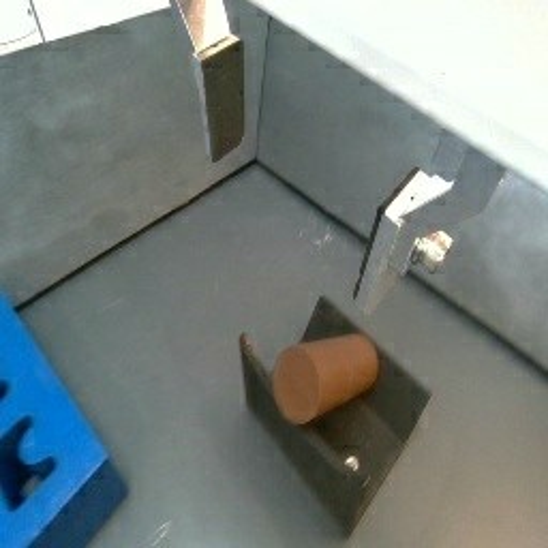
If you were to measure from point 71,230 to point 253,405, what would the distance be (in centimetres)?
29.0

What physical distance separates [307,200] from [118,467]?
1.149 ft

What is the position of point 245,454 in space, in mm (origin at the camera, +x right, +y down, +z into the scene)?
(-19, 116, 289)

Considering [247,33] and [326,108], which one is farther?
[247,33]

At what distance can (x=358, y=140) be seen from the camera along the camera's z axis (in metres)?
0.45

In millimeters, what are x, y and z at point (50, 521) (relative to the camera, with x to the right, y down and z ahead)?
(-142, 120, 217)

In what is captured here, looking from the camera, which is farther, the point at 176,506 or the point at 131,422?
the point at 131,422

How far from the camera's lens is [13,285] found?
38.4 centimetres

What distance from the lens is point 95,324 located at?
375 mm

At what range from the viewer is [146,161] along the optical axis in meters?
0.46

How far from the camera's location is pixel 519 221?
1.128 ft

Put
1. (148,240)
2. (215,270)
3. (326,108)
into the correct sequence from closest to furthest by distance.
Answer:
(215,270), (148,240), (326,108)

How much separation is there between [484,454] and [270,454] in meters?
0.18

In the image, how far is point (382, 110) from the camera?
0.44 meters

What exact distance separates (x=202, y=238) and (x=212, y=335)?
130mm

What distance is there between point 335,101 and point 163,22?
0.870 feet

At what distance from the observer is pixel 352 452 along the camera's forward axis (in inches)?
11.03

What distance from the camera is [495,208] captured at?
14.03 inches

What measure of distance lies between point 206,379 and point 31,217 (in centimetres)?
26.5

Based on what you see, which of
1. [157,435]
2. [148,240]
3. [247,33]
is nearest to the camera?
[157,435]

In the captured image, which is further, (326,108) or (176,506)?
(326,108)

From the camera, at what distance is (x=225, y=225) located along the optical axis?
1.536ft

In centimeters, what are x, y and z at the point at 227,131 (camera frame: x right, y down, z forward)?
(-1.7, -4.6, 14.1)
